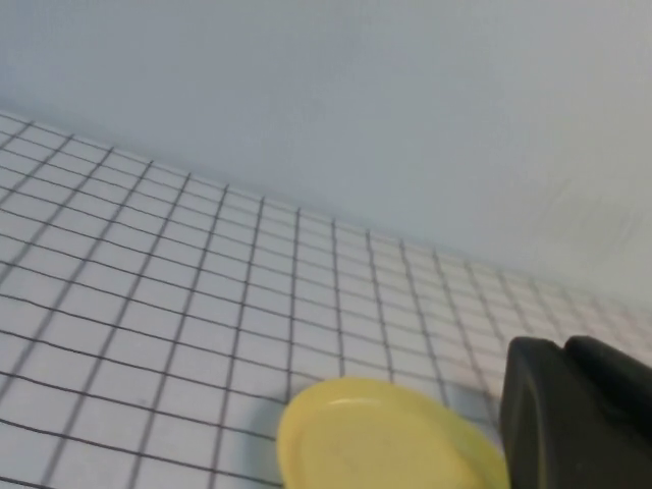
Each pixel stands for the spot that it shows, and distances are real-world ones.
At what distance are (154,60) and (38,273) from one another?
301 millimetres

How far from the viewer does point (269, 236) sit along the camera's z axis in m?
0.697

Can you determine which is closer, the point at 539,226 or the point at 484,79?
the point at 484,79

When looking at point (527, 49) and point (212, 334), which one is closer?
point (212, 334)

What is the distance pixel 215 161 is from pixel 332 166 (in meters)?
0.146

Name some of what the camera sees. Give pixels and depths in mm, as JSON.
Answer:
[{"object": "yellow plate", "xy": [377, 438], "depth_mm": 469}]

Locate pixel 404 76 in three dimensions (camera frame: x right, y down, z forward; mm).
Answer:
(94, -199, 699)

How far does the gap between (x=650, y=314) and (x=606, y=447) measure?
2.859 feet

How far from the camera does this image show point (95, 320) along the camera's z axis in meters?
0.490

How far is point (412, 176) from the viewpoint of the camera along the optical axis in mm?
764

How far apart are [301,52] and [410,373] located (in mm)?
371

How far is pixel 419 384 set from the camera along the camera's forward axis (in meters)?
0.547

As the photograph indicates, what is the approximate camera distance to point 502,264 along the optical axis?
822 millimetres

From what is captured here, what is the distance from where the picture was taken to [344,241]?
0.748 m

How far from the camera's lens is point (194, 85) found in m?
0.713

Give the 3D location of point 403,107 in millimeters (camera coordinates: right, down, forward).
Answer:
(95, -169, 718)

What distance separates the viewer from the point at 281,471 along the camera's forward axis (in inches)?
15.62

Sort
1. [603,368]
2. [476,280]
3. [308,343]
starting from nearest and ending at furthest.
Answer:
[603,368] → [308,343] → [476,280]
